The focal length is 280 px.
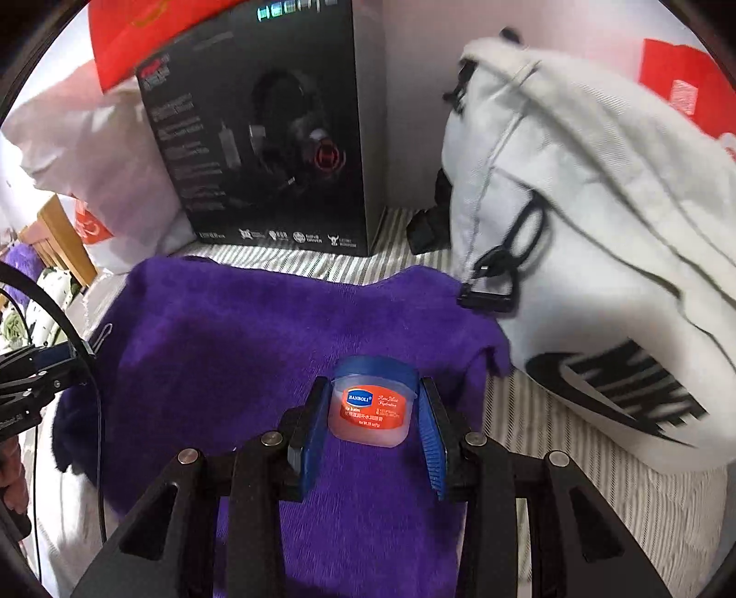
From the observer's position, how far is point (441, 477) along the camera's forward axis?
70 millimetres

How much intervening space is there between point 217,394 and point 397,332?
0.441 feet

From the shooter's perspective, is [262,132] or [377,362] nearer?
[377,362]

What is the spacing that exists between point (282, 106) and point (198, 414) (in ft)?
0.73

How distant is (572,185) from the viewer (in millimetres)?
94

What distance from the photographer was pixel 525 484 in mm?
62

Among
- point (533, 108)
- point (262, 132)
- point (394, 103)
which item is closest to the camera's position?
point (533, 108)

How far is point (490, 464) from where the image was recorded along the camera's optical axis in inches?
2.55

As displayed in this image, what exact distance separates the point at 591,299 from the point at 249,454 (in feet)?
0.48

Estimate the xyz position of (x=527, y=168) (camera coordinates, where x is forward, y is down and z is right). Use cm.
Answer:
(10.0, -6.4, 6.8)

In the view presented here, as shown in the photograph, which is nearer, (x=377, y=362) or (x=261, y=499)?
(x=261, y=499)

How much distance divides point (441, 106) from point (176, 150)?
250 mm

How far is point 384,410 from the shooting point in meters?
0.11

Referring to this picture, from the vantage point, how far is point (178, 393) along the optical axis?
6.80 inches

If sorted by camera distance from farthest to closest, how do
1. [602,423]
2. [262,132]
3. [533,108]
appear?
[262,132] > [602,423] > [533,108]

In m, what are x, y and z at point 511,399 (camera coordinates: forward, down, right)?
(0.170, 0.059, 0.093)

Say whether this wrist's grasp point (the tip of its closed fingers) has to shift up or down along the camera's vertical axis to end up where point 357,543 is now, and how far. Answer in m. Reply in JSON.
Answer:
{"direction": "down", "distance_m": 0.089}

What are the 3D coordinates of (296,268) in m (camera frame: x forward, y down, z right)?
(0.253, -0.041, -0.072)

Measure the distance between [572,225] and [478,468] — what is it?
0.349ft

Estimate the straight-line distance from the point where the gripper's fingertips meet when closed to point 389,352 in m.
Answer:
0.05

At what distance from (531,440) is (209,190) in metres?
0.34

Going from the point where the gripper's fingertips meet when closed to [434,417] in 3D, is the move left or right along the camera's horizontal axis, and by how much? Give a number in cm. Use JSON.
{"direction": "right", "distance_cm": 2.0}

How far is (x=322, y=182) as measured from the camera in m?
0.20

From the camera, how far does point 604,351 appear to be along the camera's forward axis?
103mm

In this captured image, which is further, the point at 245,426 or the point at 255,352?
the point at 255,352

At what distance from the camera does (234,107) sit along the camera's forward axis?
0.498ft

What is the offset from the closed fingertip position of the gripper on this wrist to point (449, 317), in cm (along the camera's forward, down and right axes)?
(3.5, -3.4, 4.3)
